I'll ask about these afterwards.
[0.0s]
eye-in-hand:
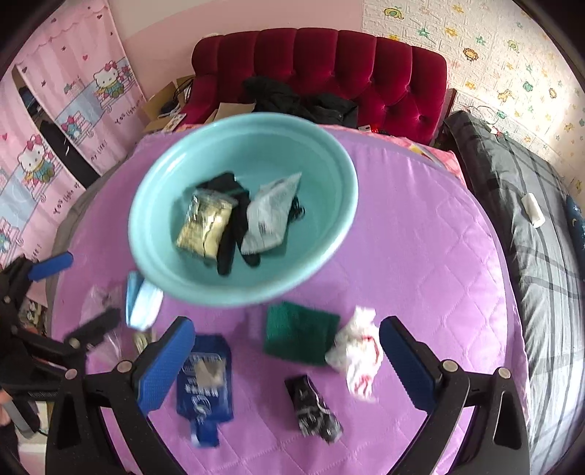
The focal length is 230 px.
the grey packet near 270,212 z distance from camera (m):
0.259
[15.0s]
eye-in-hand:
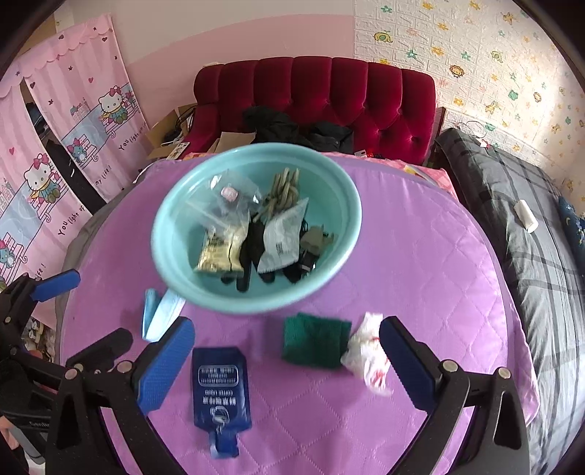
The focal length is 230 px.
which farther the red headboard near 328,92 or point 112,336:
red headboard near 328,92
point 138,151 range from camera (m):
1.186
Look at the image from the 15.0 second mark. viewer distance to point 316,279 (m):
0.207
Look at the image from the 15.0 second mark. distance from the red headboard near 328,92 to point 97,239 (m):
1.076
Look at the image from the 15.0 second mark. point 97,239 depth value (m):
0.377
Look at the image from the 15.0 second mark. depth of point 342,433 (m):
0.195
